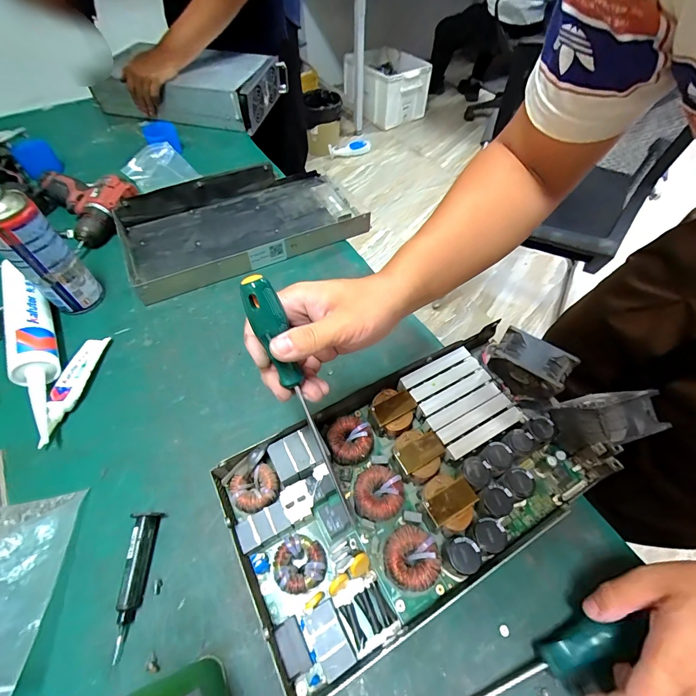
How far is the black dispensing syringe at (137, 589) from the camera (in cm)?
32.6
